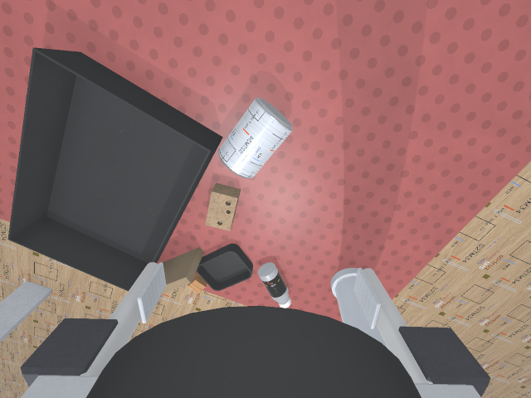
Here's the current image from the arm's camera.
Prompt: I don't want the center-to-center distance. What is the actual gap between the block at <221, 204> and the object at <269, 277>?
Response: 0.130 m

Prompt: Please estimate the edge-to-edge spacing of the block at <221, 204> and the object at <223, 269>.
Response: 0.059 m

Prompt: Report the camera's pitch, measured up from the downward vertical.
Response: 27°

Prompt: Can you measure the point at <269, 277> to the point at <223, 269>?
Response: 0.117 m

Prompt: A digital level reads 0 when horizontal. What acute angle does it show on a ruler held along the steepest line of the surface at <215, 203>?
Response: 0°

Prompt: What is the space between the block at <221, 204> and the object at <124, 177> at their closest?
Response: 0.028 m

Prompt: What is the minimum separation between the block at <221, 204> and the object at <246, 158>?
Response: 0.050 m

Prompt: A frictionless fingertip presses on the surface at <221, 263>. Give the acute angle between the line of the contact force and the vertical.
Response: 0°

